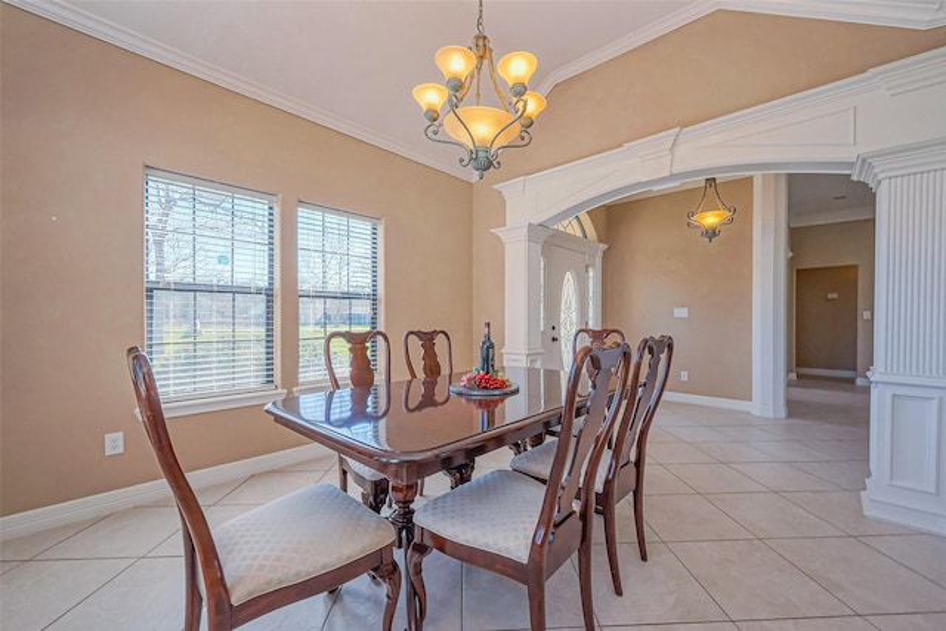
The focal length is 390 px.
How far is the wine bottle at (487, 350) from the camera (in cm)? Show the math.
Endpoints: (487, 321), (487, 373)
True size ≈ 31.3 cm
Apparent size = 373 - 321 = 52 px
Depth = focal length × true size / apparent size = 390 × 31.3 / 52 = 234.8 cm
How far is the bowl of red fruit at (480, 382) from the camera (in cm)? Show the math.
Endpoints: (450, 387), (519, 387)
True size ≈ 35.6 cm
Apparent size = 519 - 450 = 69 px
Depth = focal length × true size / apparent size = 390 × 35.6 / 69 = 201.2 cm
